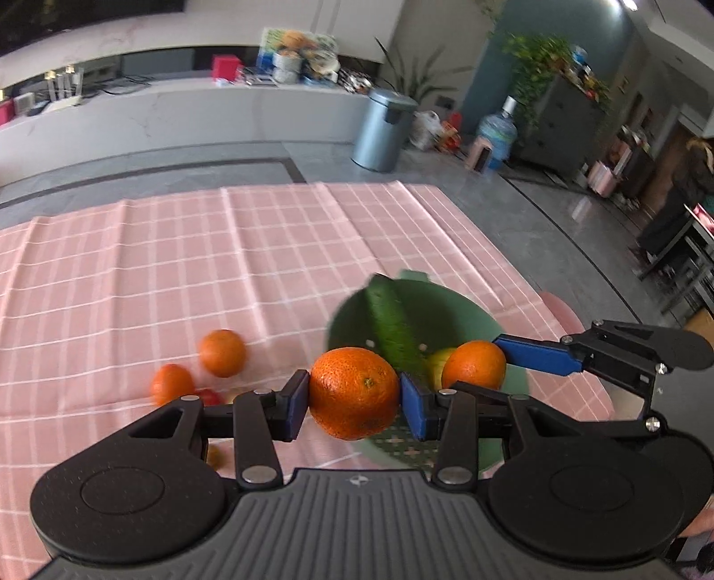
* **camera-to-point at (226, 461) distance (inches):** 9.3
* **the green plastic bowl at (469, 312) depth (from camera) (inches):** 13.2
* **farther object (the point at (484, 192) | the point at (541, 187)):** point at (541, 187)
* **the point at (107, 390) z distance from camera (inches):** 9.4
* **depth at the point at (96, 221) (inches):** 14.5
